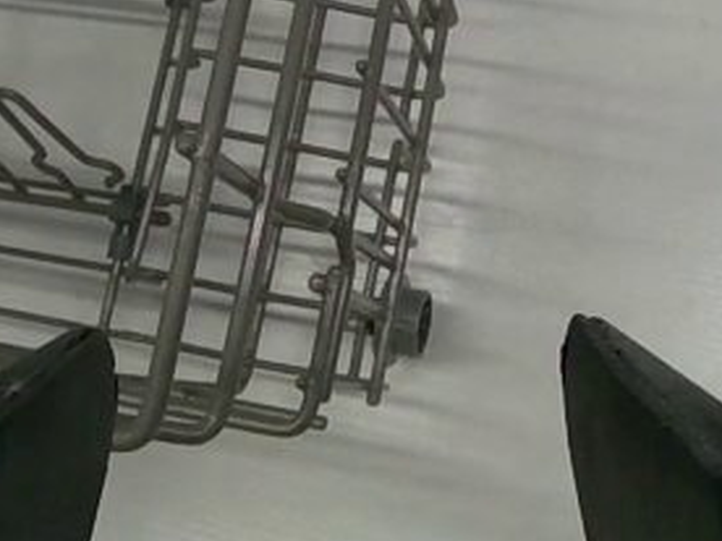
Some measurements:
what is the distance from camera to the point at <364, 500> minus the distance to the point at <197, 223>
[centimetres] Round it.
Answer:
23
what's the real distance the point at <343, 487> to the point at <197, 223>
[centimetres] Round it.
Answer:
25
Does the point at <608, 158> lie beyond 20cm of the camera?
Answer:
yes
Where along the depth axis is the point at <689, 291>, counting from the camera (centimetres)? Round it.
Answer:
40
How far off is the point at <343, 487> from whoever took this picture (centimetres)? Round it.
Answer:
42
